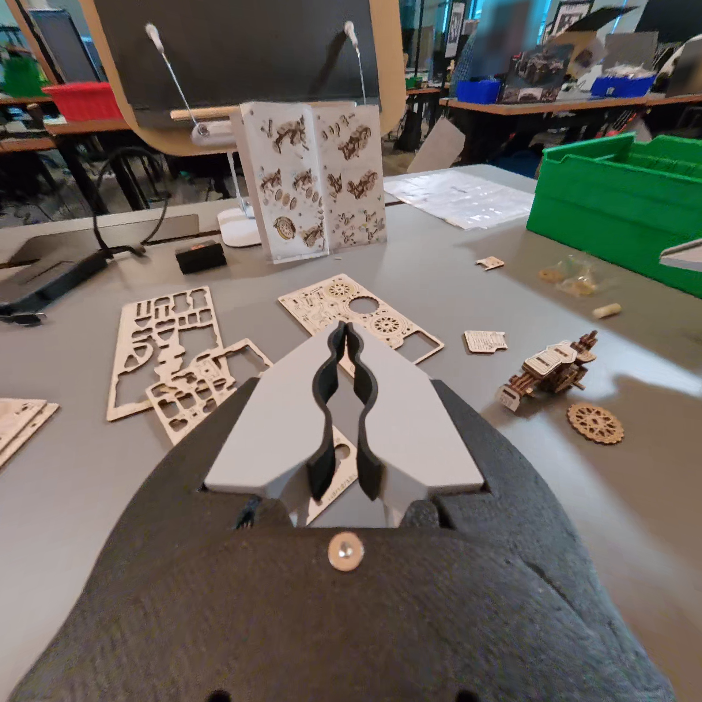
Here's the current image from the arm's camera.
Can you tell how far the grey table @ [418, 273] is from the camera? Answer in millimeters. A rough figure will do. Approx. 369 millimetres
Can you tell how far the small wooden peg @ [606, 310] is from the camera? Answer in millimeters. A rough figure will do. Approx. 294 millimetres
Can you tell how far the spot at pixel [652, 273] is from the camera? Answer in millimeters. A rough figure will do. Approx. 342 millimetres
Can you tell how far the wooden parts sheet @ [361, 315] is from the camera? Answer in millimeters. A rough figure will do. Approx. 306 millimetres
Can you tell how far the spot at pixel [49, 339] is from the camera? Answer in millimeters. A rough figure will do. Approx. 292 millimetres
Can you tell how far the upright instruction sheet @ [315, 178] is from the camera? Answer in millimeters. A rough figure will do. Approx. 366 millimetres
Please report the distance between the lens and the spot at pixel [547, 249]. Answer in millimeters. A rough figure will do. Approx. 406 millimetres
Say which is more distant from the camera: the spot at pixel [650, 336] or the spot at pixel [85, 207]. The spot at pixel [85, 207]
